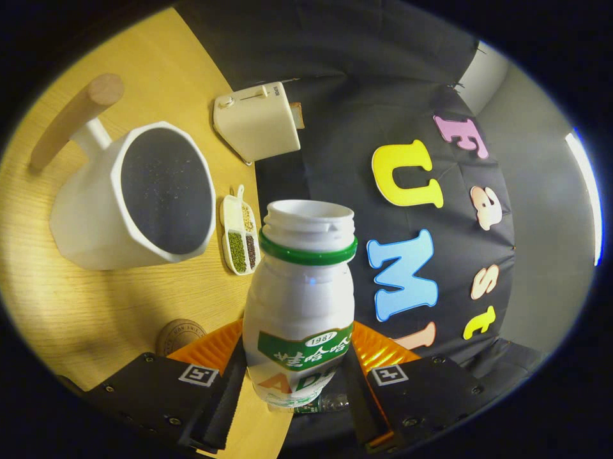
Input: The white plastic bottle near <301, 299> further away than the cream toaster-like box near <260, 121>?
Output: No
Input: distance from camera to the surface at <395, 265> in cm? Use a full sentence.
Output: From the viewpoint of this photo, the surface at <395, 265> is 72.7cm away.
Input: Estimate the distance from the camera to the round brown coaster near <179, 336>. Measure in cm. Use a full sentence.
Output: The range from the camera to the round brown coaster near <179, 336> is 16.2cm.
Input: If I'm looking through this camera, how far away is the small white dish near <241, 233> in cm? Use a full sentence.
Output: Along the camera's viewing axis, the small white dish near <241, 233> is 39.5cm out.
